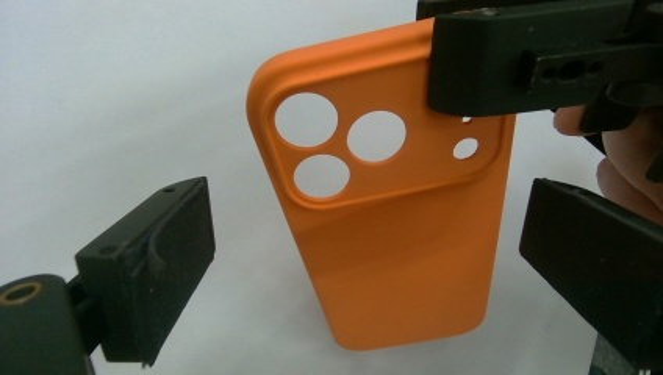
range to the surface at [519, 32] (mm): 72
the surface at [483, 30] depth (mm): 72
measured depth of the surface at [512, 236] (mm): 279
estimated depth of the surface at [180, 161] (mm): 215
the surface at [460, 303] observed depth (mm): 151
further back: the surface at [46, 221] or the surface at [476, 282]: surface at [46, 221]
